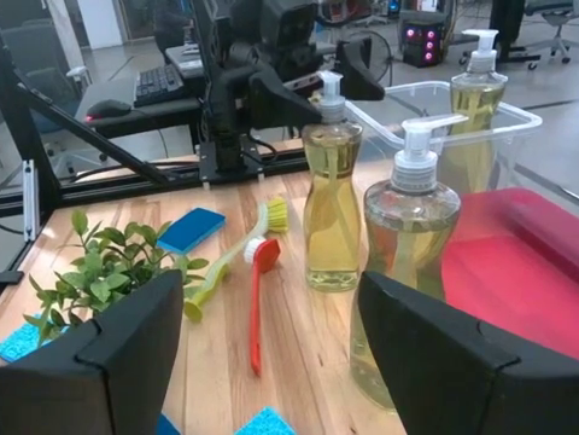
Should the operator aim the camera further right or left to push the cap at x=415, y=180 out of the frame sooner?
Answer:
left
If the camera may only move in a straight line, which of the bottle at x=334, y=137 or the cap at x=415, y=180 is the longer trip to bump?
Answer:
the bottle
